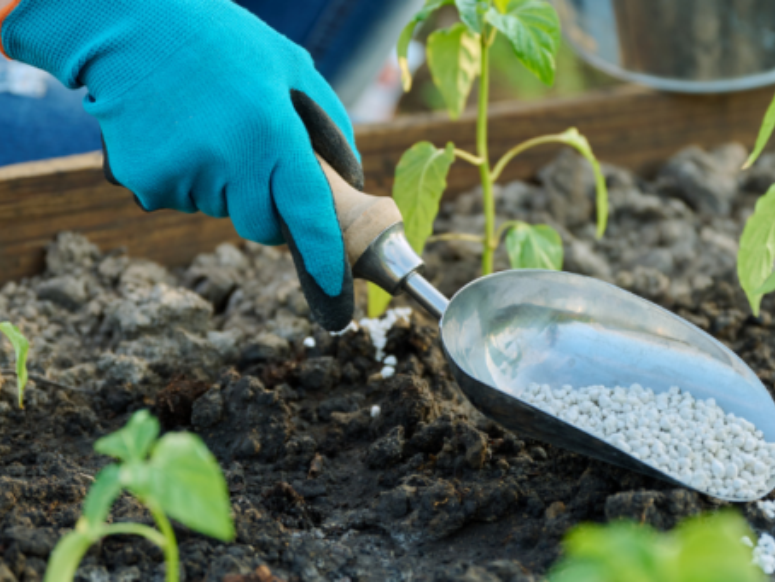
distance from camera to the wooden handle of scoop located at (359, 214), in centimeters?
~64.5cm
Distance of pixel (45, 221) from the lens, in centimeters?
~82.3cm
When you look at this picture and think about how far things are from the camera, which would you say is nearer, pixel (36, 241) or pixel (272, 207)?
pixel (272, 207)
In this photo, does the metal scoop located at (553, 340) lie less than 50cm from the point the shot was taken from? Write 1 for yes and 0 for no.
0
Depth reading at pixel (349, 359), in centimeters?
~74.6cm
